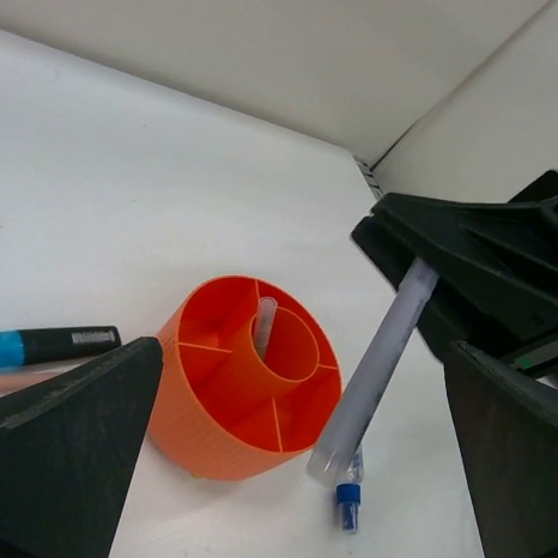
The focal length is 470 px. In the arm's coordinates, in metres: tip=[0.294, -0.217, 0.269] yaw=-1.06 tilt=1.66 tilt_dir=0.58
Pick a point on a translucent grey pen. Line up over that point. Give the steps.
Translucent grey pen: at (370, 364)
Spot straight below the gripper: (56, 546)
Gap right in the image ≈ 0.021 m
Gap up in the image ≈ -0.004 m
Image right, in the arm's axes = (cos(yaw), sin(yaw)) = (cos(-1.06), sin(-1.06)) = (0.489, -0.872)
Image up, in the arm's axes = (-sin(yaw), cos(yaw)) = (0.872, 0.489)
Move = gap right × image right + gap up × image up = 0.021 × (0.489, -0.872) + (-0.004) × (0.872, 0.489) = (0.007, -0.020) m
New position = tip + move = (0.294, -0.217) + (0.007, -0.020) = (0.301, -0.237) m
Length of the move = √(0.007² + (-0.020)²) = 0.021 m
Lined up before the move (within 0.02 m)? 0.021 ≥ 0.02, so no
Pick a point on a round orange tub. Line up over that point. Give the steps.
Round orange tub: at (196, 413)
Spot straight below the gripper: (56, 546)
Gap right in the image ≈ 0.035 m
Gap up in the image ≈ 0.064 m
Image right, in the arm's axes = (cos(yaw), sin(yaw)) = (cos(-1.06), sin(-1.06)) = (0.489, -0.872)
Image up, in the arm's axes = (-sin(yaw), cos(yaw)) = (0.872, 0.489)
Move = gap right × image right + gap up × image up = 0.035 × (0.489, -0.872) + 0.064 × (0.872, 0.489) = (0.073, 0.001) m
New position = tip + move = (0.294, -0.217) + (0.073, 0.001) = (0.367, -0.216) m
Length of the move = √(0.073² + 0.001²) = 0.073 m
Lined up before the move (within 0.02 m)? 0.073 ≥ 0.02, so no
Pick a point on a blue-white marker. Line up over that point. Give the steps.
Blue-white marker: at (349, 504)
Spot straight below the gripper: (56, 546)
Gap right in the image ≈ 0.222 m
Gap up in the image ≈ 0.074 m
Image right, in the arm's axes = (cos(yaw), sin(yaw)) = (cos(-1.06), sin(-1.06)) = (0.489, -0.872)
Image up, in the arm's axes = (-sin(yaw), cos(yaw)) = (0.872, 0.489)
Move = gap right × image right + gap up × image up = 0.222 × (0.489, -0.872) + 0.074 × (0.872, 0.489) = (0.173, -0.157) m
New position = tip + move = (0.294, -0.217) + (0.173, -0.157) = (0.467, -0.374) m
Length of the move = √(0.173² + (-0.157)²) = 0.234 m
Lined up before the move (within 0.02 m)? 0.234 ≥ 0.02, so no
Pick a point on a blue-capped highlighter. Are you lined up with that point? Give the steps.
Blue-capped highlighter: at (37, 347)
Spot straight below the gripper: (56, 546)
Gap right in the image ≈ -0.064 m
Gap up in the image ≈ 0.111 m
Image right, in the arm's axes = (cos(yaw), sin(yaw)) = (cos(-1.06), sin(-1.06)) = (0.489, -0.872)
Image up, in the arm's axes = (-sin(yaw), cos(yaw)) = (0.872, 0.489)
Move = gap right × image right + gap up × image up = -0.064 × (0.489, -0.872) + 0.111 × (0.872, 0.489) = (0.065, 0.110) m
New position = tip + move = (0.294, -0.217) + (0.065, 0.110) = (0.359, -0.107) m
Length of the move = √(0.065² + 0.110²) = 0.128 m
Lined up (within 0.02 m)? 0.128 ≥ 0.02, so no
